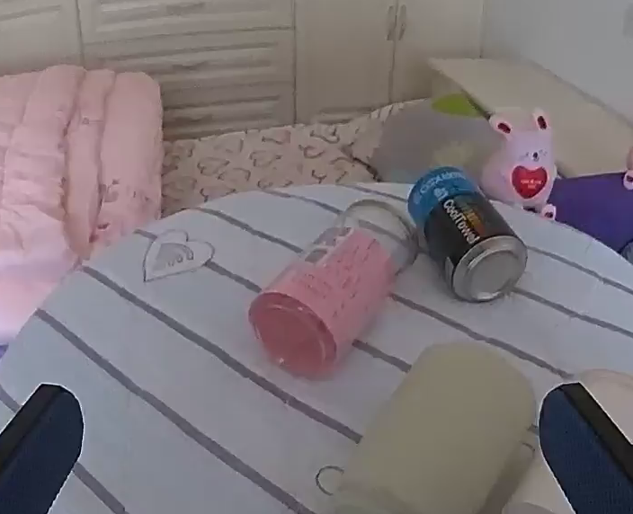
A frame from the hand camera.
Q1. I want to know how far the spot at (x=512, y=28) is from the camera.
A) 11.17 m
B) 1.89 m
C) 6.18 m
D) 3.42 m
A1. B)

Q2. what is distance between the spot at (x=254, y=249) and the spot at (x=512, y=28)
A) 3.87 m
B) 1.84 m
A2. B)

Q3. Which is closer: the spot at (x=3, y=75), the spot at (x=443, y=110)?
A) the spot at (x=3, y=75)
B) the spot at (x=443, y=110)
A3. B)

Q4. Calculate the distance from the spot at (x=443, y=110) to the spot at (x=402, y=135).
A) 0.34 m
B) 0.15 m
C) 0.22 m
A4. B)

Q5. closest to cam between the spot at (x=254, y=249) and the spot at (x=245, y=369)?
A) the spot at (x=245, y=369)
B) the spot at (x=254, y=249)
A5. A)

